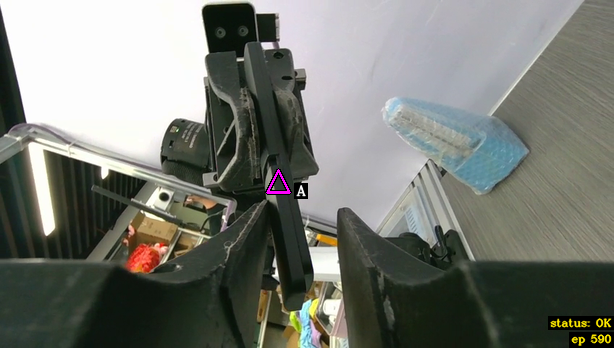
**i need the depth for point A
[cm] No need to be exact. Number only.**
14

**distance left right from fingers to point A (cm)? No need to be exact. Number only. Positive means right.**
-1

